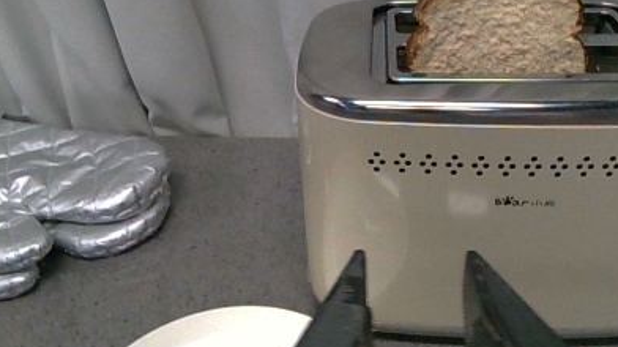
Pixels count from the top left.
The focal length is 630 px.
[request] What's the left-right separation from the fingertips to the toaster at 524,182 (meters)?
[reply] Right by 0.082 meters.
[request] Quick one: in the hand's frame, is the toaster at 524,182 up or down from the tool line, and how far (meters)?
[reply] Down by 0.119 meters.
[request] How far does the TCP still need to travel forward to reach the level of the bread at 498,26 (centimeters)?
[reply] Approx. 24.7 centimeters.
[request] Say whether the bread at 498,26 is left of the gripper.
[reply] No.
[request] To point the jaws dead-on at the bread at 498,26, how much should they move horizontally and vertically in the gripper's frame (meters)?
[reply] Right by 0.072 meters / down by 0.054 meters.
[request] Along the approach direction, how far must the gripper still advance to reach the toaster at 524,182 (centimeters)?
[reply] Approx. 19.3 centimeters.
